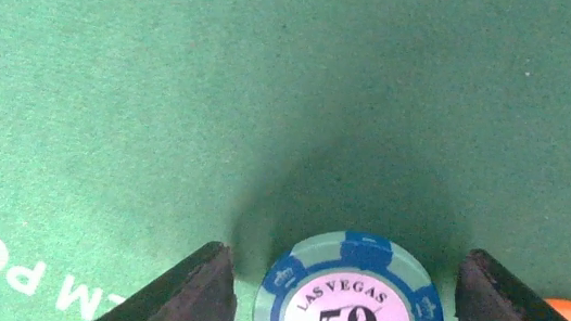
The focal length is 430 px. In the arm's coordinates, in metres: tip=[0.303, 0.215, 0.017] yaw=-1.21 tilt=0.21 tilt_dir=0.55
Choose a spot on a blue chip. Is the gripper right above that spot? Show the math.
Blue chip: at (347, 309)
Going straight down, the gripper lands at: (349, 270)
Offset right in the picture ≈ 0.000 m
Offset up in the picture ≈ -0.002 m
Picture right, in the arm's axes = (cos(yaw), sin(yaw)) = (cos(-1.21), sin(-1.21)) = (0.353, -0.936)
Picture up, in the arm's axes = (-sin(yaw), cos(yaw)) = (0.936, 0.353)
Move = offset right × picture right + offset up × picture up = 0.000 × (0.353, -0.936) + (-0.002) × (0.936, 0.353) = (-0.002, -0.001) m
Target = tip + move = (0.303, 0.215) + (-0.002, -0.001) = (0.301, 0.214) m
Length of the move = √((-0.002)² + (-0.001)²) = 0.002 m
Lined up (within 0.02 m)? 0.002 < 0.02, so yes
